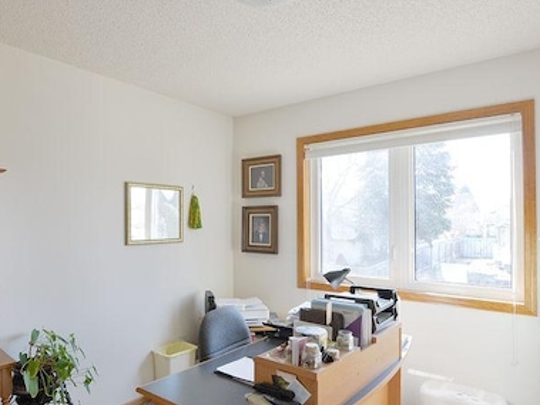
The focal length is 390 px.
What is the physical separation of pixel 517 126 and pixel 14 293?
3.29 metres

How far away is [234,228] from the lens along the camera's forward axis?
12.7ft

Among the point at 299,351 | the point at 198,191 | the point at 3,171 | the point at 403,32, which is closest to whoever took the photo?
the point at 299,351

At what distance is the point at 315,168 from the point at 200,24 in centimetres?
176

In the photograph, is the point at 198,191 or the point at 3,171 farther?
the point at 198,191

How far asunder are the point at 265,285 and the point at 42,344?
199 cm

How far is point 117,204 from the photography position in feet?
9.16

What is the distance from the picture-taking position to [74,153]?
252 centimetres

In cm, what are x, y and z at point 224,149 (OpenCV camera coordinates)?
(-47, -52, 384)

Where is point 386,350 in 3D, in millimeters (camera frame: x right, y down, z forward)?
(577, 755, 2033)

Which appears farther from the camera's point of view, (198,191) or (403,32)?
(198,191)

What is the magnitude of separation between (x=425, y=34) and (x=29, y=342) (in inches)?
117

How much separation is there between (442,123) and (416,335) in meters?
1.52

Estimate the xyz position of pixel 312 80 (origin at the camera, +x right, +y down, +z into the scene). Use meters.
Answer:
(0.29, -0.90, 3.03)

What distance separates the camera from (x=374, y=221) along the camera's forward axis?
3.27 metres

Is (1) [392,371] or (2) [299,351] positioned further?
(1) [392,371]

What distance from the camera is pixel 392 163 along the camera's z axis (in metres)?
3.16

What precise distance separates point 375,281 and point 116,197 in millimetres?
2131

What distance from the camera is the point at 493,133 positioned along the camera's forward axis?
110 inches

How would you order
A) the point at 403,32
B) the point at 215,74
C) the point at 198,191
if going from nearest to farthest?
the point at 403,32 < the point at 215,74 < the point at 198,191

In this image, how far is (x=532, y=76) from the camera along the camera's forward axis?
269 cm

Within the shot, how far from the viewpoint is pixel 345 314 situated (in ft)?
5.95

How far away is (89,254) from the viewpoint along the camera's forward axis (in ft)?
8.43
